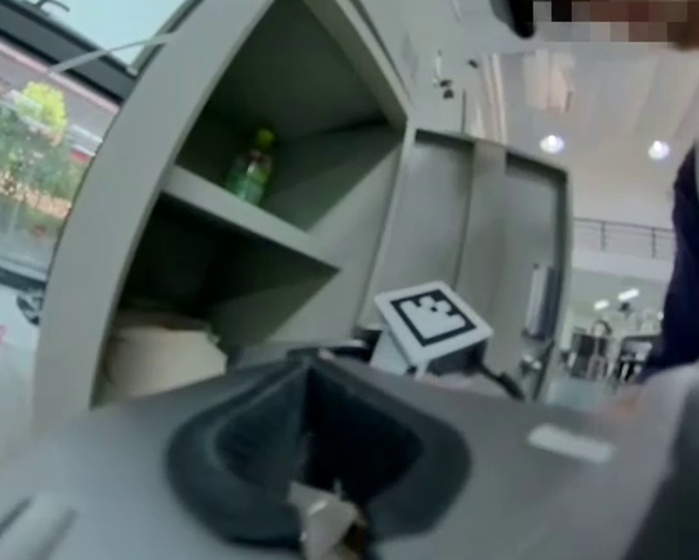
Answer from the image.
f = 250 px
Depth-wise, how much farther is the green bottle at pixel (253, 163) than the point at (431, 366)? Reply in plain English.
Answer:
With the point at (431, 366) set to zero depth, the green bottle at pixel (253, 163) sits at 0.202m.
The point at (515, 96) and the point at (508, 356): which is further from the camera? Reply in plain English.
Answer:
Between the point at (508, 356) and the point at (515, 96), the one that lies farther from the camera is the point at (515, 96).
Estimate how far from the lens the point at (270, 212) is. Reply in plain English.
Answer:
From where the picture was taken, the point at (270, 212) is about 0.440m away.
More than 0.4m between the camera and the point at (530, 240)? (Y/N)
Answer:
N.
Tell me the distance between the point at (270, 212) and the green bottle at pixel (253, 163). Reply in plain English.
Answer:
distance from the point at (270, 212) to the green bottle at pixel (253, 163) is roughly 0.103m
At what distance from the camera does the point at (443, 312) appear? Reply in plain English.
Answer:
Seen from the camera, the point at (443, 312) lies at a depth of 0.181m.
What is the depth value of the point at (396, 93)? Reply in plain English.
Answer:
Measured from the camera, the point at (396, 93) is 0.264m away.
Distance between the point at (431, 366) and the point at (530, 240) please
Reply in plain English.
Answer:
Going straight from the point at (431, 366) to the point at (530, 240) covers 0.253m.
